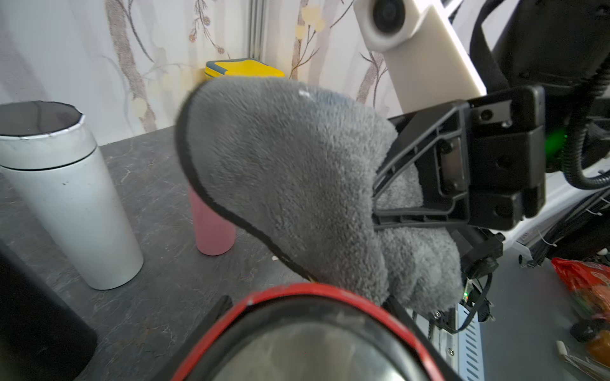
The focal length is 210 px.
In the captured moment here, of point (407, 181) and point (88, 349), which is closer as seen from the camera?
point (407, 181)

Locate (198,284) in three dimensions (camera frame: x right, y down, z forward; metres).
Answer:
(-0.169, 0.137, 0.322)

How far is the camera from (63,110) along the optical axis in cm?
19.2

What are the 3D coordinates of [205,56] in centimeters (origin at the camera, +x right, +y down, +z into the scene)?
(-32.0, -37.7, 64.7)

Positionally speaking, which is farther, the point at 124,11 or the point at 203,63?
the point at 203,63

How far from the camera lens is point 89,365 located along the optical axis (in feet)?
0.773

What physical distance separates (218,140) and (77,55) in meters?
0.581

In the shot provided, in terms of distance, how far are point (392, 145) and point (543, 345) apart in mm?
571

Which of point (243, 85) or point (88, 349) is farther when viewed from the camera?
point (88, 349)

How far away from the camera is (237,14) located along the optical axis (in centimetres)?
68.1

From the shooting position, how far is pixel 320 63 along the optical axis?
69.1 centimetres

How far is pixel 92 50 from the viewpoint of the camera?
0.437 metres

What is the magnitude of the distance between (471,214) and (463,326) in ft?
1.119

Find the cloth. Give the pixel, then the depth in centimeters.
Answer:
[297, 165], 8.8 centimeters

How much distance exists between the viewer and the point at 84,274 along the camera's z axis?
26.6 cm

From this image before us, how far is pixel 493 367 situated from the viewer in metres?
0.348

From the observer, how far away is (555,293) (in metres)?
0.506

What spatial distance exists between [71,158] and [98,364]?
21.7cm
